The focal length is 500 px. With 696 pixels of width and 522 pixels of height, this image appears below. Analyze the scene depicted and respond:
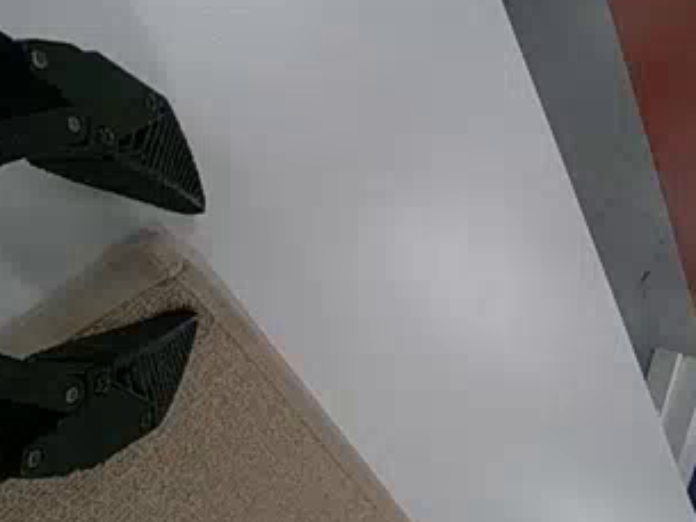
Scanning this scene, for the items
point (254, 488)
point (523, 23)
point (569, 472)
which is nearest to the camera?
point (254, 488)

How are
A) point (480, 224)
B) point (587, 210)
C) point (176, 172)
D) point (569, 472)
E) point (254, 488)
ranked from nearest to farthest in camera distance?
point (176, 172) → point (254, 488) → point (480, 224) → point (569, 472) → point (587, 210)

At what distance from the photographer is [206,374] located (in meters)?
0.20

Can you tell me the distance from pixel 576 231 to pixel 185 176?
275mm

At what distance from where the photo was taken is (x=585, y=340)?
0.35m

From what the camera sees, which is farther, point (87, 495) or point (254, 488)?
point (254, 488)

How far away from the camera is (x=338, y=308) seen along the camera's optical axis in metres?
0.24

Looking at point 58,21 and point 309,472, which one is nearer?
point 58,21

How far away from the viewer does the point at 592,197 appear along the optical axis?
1.75m

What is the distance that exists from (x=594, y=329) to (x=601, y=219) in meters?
1.62

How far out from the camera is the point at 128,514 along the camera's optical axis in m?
0.19

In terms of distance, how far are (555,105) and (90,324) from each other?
171.1cm

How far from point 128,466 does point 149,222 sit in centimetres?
9.3

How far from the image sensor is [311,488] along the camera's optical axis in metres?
0.23

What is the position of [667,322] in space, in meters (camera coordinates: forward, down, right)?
(2.126, 0.274, 1.421)

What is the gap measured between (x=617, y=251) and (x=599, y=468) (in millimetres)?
1717

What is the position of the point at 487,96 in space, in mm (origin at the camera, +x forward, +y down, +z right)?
(280, -95, 80)

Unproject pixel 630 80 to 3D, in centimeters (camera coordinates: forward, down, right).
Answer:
(183.8, -69.3, 108.7)

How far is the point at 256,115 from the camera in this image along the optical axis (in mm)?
208

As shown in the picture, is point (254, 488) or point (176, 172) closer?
point (176, 172)

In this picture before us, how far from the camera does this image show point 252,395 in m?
0.21

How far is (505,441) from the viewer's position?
0.31 m

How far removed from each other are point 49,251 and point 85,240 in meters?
0.01
